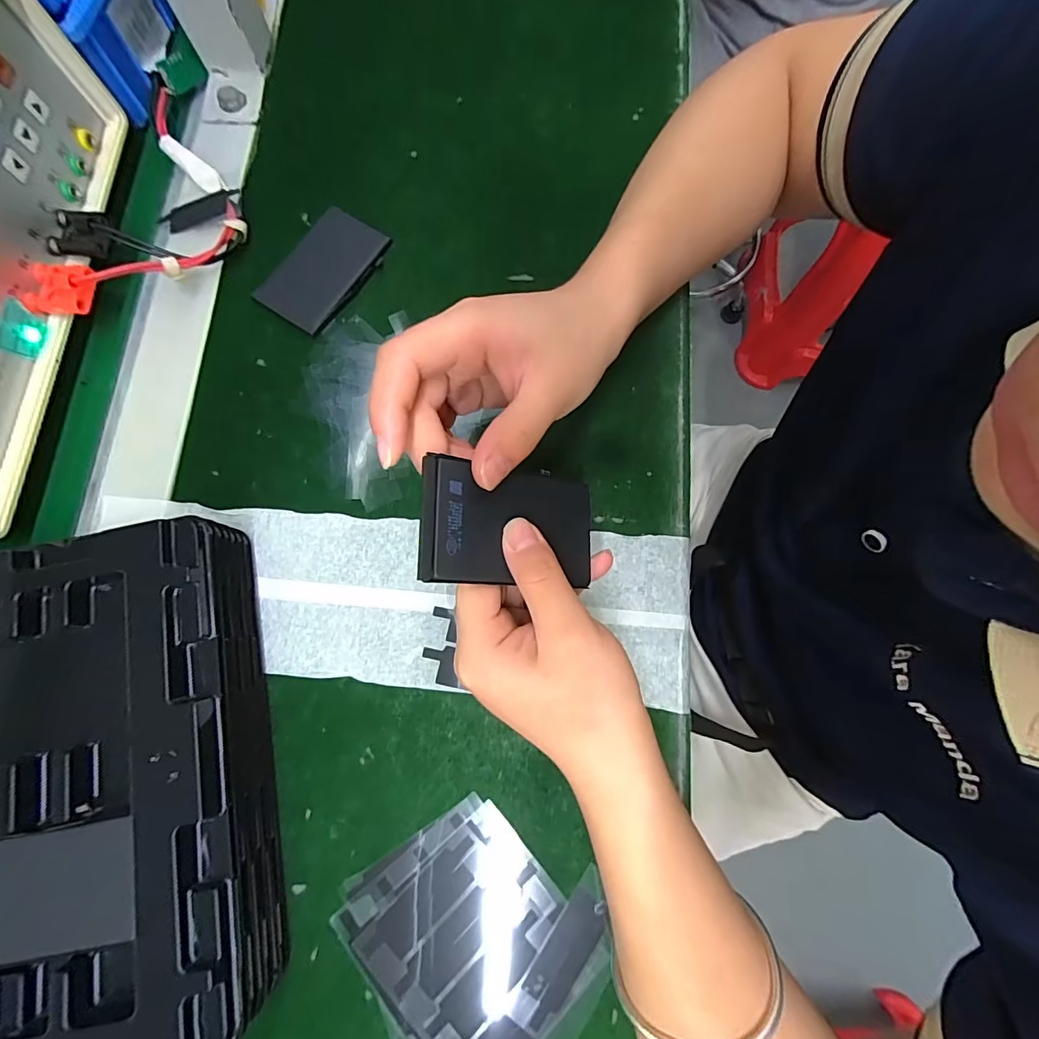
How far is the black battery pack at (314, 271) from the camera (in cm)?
31.0
